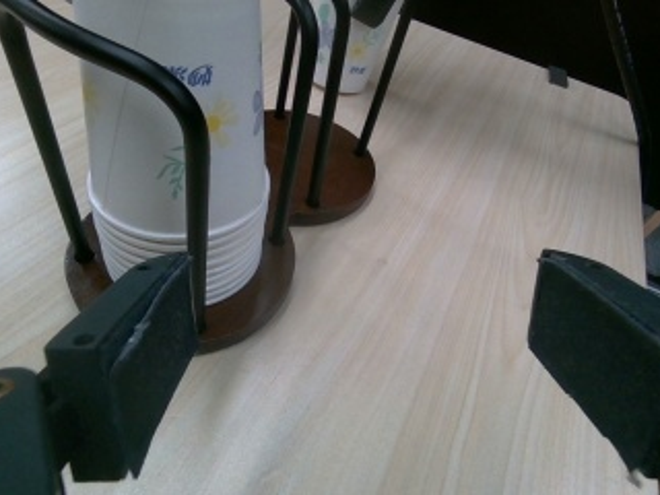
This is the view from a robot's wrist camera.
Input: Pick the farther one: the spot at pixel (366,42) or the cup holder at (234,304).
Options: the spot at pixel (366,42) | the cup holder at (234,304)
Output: the spot at pixel (366,42)
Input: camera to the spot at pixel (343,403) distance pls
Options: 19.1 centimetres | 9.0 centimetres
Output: 19.1 centimetres
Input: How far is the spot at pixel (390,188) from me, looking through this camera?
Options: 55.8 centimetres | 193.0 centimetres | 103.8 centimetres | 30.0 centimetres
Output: 30.0 centimetres
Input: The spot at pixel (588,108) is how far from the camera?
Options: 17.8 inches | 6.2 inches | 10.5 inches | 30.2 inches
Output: 17.8 inches
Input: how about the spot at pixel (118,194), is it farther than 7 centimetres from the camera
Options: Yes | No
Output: Yes
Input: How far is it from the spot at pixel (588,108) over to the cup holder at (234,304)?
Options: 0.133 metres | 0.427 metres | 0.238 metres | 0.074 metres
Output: 0.427 metres
